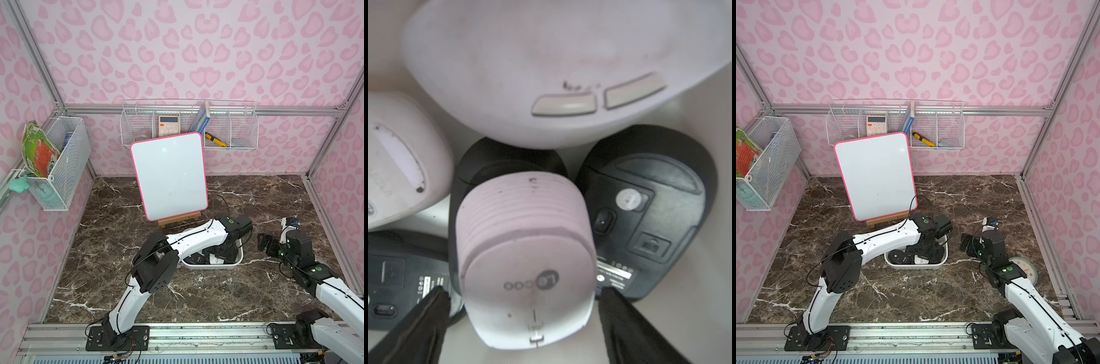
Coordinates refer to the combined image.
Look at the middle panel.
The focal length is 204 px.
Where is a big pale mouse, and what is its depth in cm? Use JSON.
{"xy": [554, 69], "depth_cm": 5.4}
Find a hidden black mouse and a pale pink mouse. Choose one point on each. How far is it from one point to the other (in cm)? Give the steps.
Hidden black mouse: pixel (507, 158), depth ≈ 8.9 cm
Pale pink mouse: pixel (523, 252), depth ≈ 7.3 cm
Difference across the image ≈ 3.4 cm
Depth difference = 8.9 - 7.3 = 1.6 cm
Total distance = √(difference across the image² + depth difference²) = √(3.4² + 1.6²) = 3.8 cm
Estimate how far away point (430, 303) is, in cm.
7.8
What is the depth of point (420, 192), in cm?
9.6
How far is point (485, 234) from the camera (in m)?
0.075
